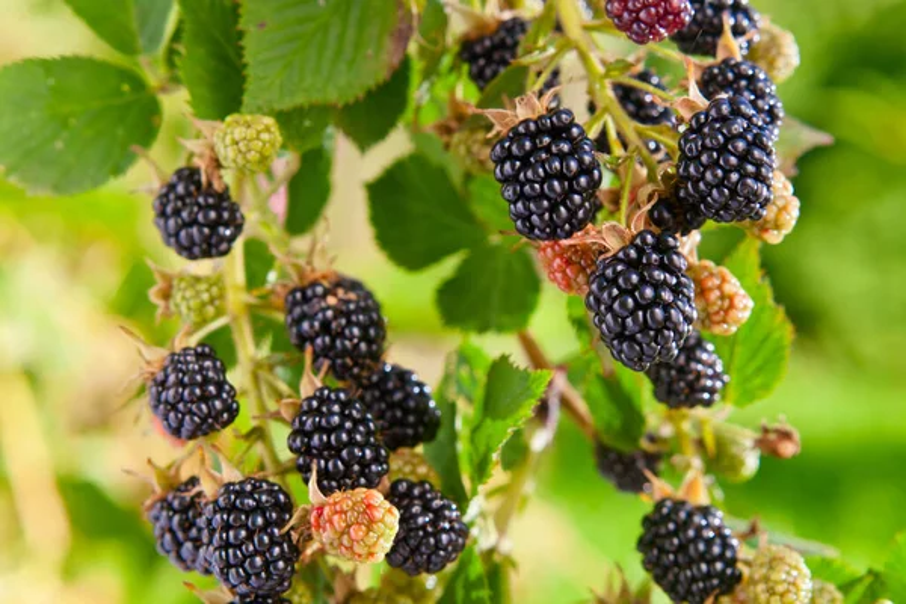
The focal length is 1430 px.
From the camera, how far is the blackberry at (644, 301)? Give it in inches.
9.4 in

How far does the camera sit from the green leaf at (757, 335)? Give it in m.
0.322 m

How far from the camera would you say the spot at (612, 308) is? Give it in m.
0.241 m

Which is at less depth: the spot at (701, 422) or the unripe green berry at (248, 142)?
the unripe green berry at (248, 142)

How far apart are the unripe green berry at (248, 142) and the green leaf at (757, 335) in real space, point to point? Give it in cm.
12.3 cm

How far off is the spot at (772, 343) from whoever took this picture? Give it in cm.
32.1 cm

